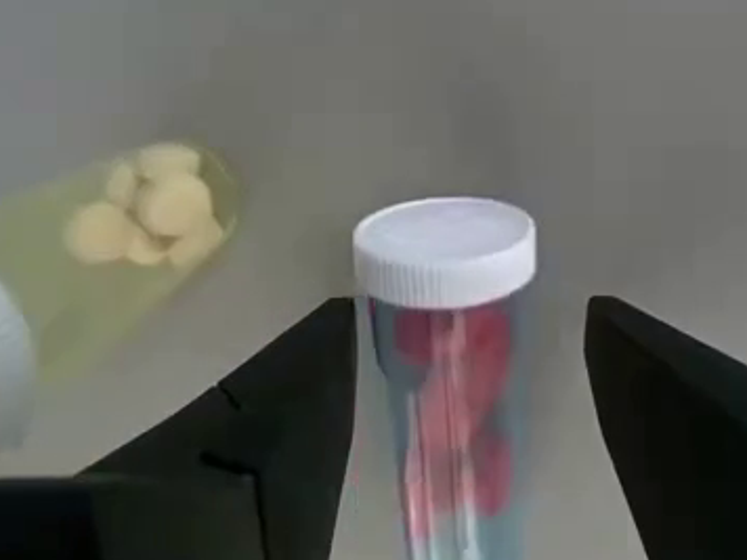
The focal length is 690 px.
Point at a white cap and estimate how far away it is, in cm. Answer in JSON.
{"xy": [447, 250], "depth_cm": 9.6}
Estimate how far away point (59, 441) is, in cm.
14.8
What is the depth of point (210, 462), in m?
0.060
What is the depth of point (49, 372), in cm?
7.5
